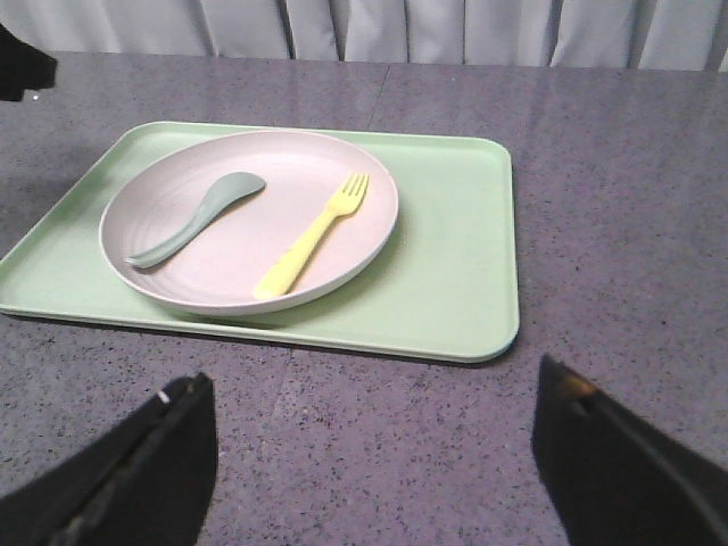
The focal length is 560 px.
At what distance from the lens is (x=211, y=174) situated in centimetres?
49.9

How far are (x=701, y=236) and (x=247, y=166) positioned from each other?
37.6 cm

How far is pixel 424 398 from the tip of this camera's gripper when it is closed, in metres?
0.224

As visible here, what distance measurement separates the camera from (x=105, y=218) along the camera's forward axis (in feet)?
1.381

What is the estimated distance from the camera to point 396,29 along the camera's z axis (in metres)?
0.688

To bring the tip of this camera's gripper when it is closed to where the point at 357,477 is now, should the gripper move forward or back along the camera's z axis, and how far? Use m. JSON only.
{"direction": "forward", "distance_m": 0.181}

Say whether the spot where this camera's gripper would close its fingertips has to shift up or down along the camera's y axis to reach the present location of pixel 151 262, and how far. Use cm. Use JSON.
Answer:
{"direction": "up", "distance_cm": 3.0}

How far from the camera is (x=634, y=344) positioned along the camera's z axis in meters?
0.356

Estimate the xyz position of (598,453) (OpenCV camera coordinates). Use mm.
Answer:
(37, 30, 88)

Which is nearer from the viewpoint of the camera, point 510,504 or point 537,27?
point 510,504

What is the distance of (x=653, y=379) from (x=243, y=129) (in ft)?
1.397

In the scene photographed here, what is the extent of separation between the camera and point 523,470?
29.6cm

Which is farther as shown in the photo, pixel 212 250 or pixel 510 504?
pixel 212 250

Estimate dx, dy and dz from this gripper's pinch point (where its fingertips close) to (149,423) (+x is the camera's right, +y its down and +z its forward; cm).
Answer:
(-3.7, -0.5, -2.5)

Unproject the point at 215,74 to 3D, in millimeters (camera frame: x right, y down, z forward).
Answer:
(-181, -231, 702)

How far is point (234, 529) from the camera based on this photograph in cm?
28.0

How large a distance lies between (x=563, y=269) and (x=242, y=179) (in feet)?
0.885

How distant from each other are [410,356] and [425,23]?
1.563 ft

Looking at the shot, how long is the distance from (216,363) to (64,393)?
0.302 ft

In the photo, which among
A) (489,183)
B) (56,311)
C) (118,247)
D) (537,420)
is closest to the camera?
(537,420)

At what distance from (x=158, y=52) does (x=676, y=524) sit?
826 millimetres

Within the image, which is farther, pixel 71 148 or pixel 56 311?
pixel 71 148

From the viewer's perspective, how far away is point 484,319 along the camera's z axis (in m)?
0.372

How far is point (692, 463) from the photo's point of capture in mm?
77

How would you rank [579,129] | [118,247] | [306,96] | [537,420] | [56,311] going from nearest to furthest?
[537,420] < [56,311] < [118,247] < [579,129] < [306,96]

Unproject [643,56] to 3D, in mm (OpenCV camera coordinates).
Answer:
(328, -236, 656)

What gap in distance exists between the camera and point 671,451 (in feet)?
0.263
